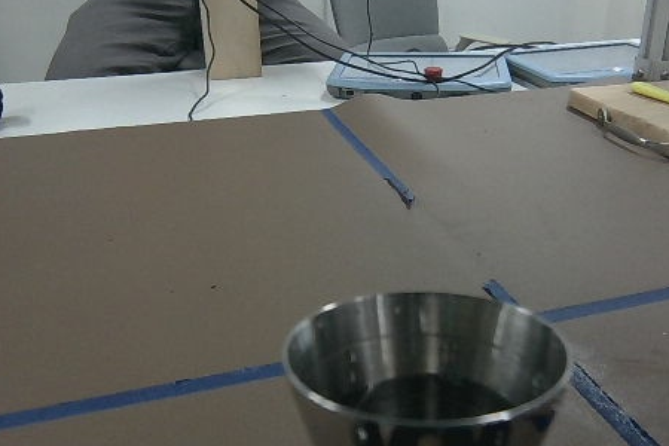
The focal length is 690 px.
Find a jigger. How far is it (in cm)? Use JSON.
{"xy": [427, 394], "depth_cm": 15.0}
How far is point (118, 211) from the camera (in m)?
0.470
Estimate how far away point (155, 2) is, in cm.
145.5
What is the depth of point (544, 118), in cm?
65.9
